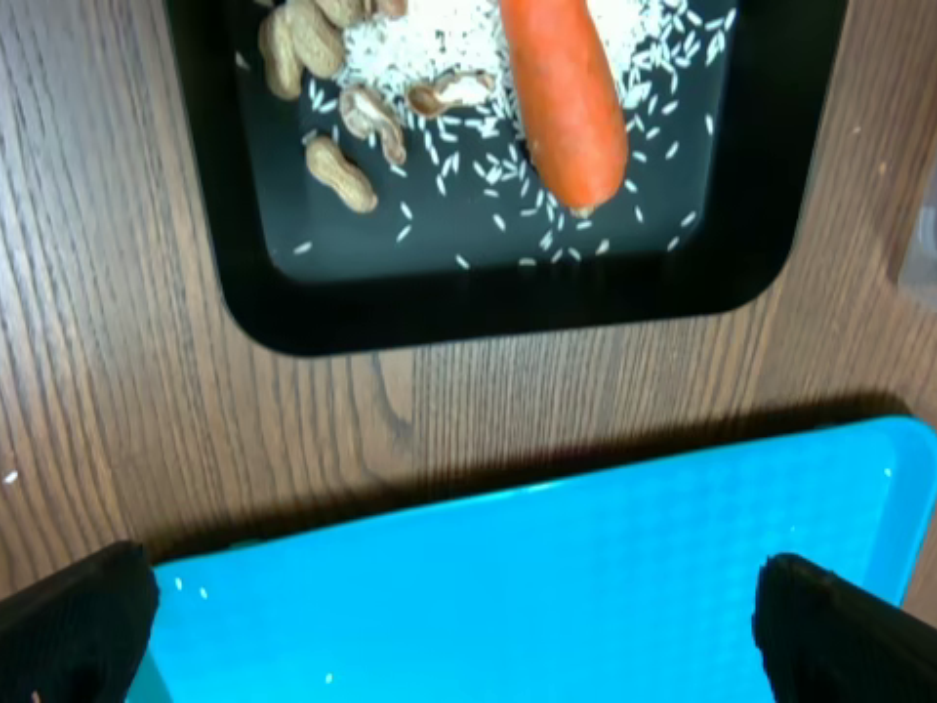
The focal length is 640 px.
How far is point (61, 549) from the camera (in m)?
0.26
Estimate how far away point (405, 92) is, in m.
0.20
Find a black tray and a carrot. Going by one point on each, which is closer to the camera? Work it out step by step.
Black tray: pixel (379, 293), depth ≈ 22.9 cm
Carrot: pixel (565, 81), depth ≈ 18.6 cm
Compare the depths: 18.6 < 22.9
Closer to the camera: carrot
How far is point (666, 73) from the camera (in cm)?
21.6
